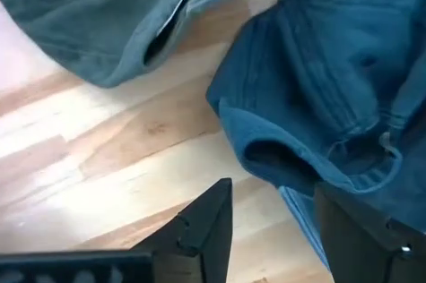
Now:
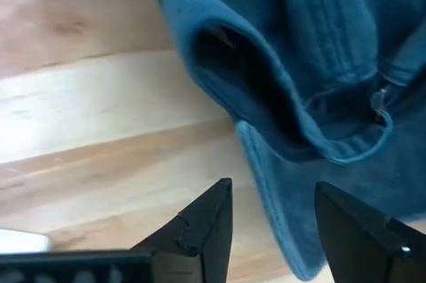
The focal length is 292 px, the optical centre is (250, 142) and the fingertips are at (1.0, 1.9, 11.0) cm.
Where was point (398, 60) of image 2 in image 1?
[393, 110]
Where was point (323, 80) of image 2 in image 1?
[338, 133]
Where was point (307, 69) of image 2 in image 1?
[324, 128]
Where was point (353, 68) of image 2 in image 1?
[358, 123]
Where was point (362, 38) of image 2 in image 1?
[360, 102]
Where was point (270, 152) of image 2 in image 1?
[302, 197]
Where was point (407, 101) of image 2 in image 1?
[408, 137]
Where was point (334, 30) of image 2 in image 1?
[338, 100]
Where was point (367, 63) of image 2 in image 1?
[368, 117]
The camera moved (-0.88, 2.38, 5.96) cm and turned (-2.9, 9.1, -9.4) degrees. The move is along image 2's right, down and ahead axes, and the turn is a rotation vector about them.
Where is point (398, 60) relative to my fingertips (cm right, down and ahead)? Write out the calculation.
In image 1: (393, 110)
Lens distortion: small
With the camera's turn undone = (393, 110) rotated by (2.9, -9.1, 9.4) degrees = (344, 116)
Parallax in y = 116 − 60 = 56 px
Pixels from centre = 116 − 142 = -26 px
Depth = (focal length × move down − pixels from centre × move ahead) / parallax = (292 × 2.38 − (-26) × 5.96) / 56 = (694.96 − (-154.96)) / 56 = 849.92 / 56 = 15.2 cm
Right of the camera = (x − centre x) × depth / focal length = (398 − 250) × 15.2 / 292 = 7.7 cm
Down from the camera = (y − centre y) × depth / focal length = (60 − 142) × 15.2 / 292 = -4.3 cm
Offset = (right, down, depth) − fingertips = (7.7, -4.3, 15.2) − (1.0, 1.9, 11.0) = (6.7, -6.2, 4.2) cm
Would the fingertips close on that exact spot? no
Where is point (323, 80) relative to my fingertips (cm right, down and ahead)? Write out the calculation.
In image 1: (338, 133)
Lens distortion: small
With the camera's turn undone = (338, 133) rotated by (2.9, -9.1, 9.4) degrees = (291, 129)
Parallax in y = 129 − 80 = 49 px
Pixels from centre = 129 − 142 = -13 px
Depth = (focal length × move down − pixels from centre × move ahead) / parallax = (292 × 2.38 − (-13) × 5.96) / 49 = (694.96 − (-77.48)) / 49 = 772.44 / 49 = 15.8 cm
Right of the camera = (x − centre x) × depth / focal length = (323 − 250) × 15.8 / 292 = 4.0 cm
Down from the camera = (y − centre y) × depth / focal length = (80 − 142) × 15.8 / 292 = -3.4 cm
Offset = (right, down, depth) − fingertips = (4.0, -3.4, 15.8) − (1.0, 1.9, 11.0) = (3.0, -5.3, 4.8) cm
Would the fingertips close on that exact spot? no
